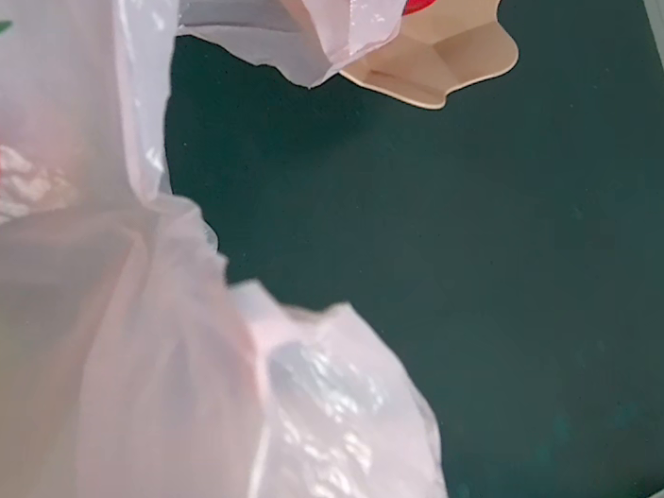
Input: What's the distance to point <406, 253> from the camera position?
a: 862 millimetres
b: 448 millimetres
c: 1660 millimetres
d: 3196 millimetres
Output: b
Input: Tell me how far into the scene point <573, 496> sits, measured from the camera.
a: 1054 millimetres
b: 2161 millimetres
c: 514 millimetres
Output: c
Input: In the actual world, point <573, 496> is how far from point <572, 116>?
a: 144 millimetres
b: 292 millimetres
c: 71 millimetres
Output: b
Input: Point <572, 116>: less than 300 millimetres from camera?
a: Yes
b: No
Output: b
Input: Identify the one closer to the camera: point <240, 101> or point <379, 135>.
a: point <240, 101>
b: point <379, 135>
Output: a
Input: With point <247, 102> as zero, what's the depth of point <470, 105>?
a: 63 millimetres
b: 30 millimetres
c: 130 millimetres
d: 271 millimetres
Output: c
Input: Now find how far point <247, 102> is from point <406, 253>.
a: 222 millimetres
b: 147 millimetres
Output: b
